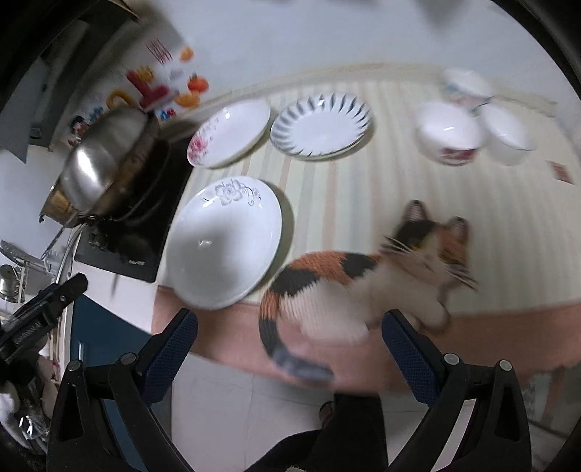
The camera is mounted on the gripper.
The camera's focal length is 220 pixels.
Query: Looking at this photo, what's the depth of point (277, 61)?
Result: About 35.2 centimetres.
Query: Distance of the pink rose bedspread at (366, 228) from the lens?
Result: No pink rose bedspread visible.
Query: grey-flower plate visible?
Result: Yes.
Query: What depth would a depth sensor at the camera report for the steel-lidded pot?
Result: About 28.9 centimetres.
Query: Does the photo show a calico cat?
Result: Yes.
